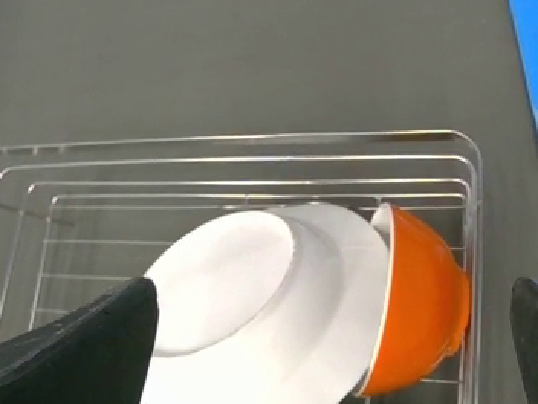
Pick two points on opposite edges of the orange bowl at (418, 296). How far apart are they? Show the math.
Actual size ≈ 9.0 cm
Edge pixels: (411, 384), (434, 229)
Size in the image = √((434 − 411)² + (384 − 229)²) = 157 px
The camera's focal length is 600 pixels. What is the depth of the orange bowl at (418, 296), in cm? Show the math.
Distance = focal length × actual size ÷ size in the image = 600 × 9.0 ÷ 157 = 34.4 cm
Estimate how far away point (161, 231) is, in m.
0.52
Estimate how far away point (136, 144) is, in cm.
55.0
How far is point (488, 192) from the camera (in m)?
0.45
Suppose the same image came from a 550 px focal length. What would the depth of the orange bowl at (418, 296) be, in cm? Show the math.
Distance = focal length × actual size ÷ size in the image = 550 × 9.0 ÷ 157 = 31.5 cm
